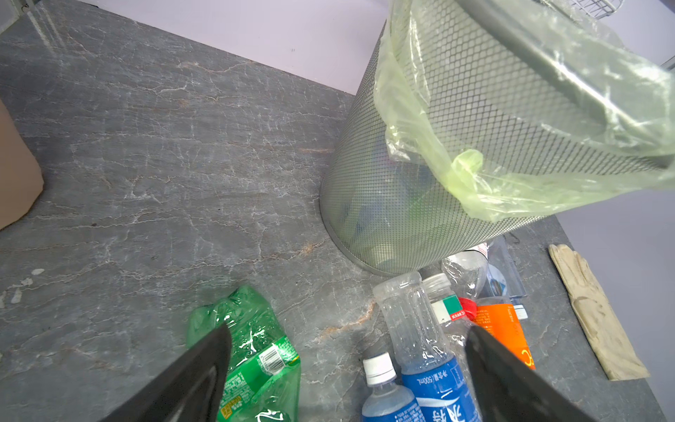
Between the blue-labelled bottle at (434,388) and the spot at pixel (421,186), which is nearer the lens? The spot at pixel (421,186)
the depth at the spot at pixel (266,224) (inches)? 12.7 inches
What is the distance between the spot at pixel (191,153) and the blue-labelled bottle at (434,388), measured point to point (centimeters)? 40.1 centimeters
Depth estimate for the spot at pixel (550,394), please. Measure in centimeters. 6.1 centimeters
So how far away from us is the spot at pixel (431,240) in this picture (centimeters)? 24.4 centimeters
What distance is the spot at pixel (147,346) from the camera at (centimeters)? 22.2 centimeters
